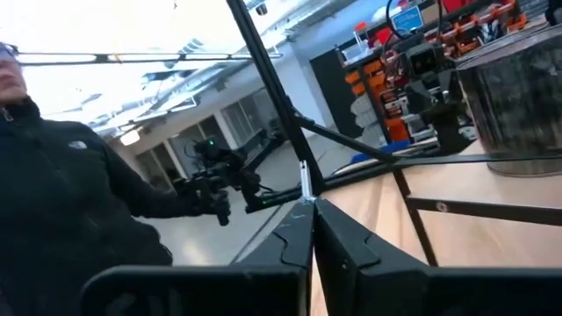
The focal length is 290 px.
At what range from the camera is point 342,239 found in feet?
0.230

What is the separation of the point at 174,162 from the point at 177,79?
5.436ft

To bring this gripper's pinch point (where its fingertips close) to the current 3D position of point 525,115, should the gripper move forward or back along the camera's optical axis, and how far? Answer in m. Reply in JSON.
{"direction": "forward", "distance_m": 0.084}

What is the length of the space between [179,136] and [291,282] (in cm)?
607.2

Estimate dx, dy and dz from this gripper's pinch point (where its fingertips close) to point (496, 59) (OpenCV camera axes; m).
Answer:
(0.136, -0.088, 0.082)

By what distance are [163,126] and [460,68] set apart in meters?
6.059

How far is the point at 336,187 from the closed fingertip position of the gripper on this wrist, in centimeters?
79.1

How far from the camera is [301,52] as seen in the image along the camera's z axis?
16.896ft

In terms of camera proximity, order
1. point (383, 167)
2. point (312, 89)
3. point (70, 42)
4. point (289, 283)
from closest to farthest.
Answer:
point (289, 283) → point (383, 167) → point (70, 42) → point (312, 89)

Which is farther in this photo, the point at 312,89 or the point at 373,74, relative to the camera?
the point at 312,89

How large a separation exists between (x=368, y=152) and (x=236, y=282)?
31.64 inches

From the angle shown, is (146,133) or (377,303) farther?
(146,133)

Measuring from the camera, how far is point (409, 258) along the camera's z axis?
2.37 inches

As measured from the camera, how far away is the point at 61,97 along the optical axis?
399.2cm

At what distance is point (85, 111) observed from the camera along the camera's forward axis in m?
4.459

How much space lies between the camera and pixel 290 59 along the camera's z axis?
5.230 metres

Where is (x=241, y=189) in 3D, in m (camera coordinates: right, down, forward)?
(-0.151, 0.103, 1.011)

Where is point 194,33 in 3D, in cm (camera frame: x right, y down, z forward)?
(-147.6, -210.6, 466.3)

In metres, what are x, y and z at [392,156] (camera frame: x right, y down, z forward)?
(0.306, -0.011, 0.792)

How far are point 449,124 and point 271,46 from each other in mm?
5082

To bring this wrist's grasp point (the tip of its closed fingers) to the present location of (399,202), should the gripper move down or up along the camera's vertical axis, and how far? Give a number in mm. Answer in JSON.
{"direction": "down", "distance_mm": 71}

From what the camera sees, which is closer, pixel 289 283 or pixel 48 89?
pixel 289 283

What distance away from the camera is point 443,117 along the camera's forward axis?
68.2cm

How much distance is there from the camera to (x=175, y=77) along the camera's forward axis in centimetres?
537.8

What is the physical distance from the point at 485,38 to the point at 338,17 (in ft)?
11.413

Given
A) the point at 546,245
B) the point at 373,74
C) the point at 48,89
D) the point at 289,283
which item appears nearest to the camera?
the point at 289,283

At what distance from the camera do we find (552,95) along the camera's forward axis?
0.182 meters
